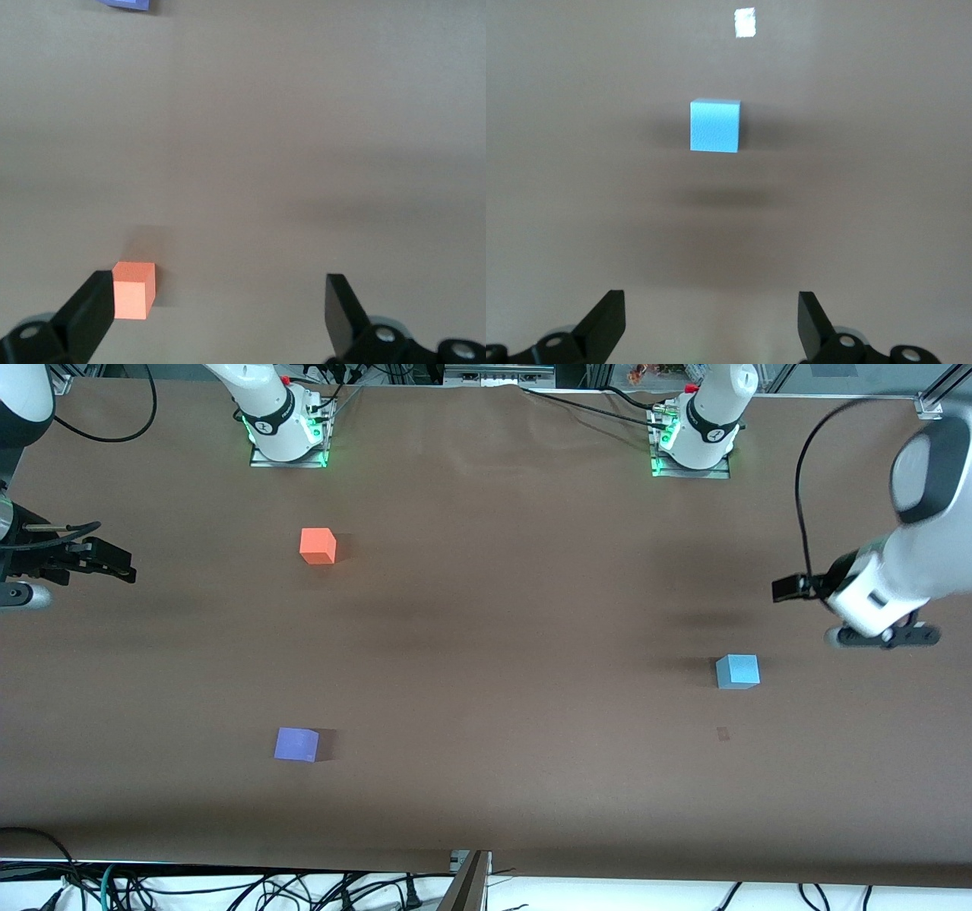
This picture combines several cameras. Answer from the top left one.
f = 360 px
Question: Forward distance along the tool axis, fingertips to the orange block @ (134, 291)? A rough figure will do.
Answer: around 35 centimetres

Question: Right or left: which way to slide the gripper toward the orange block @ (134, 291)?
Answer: left

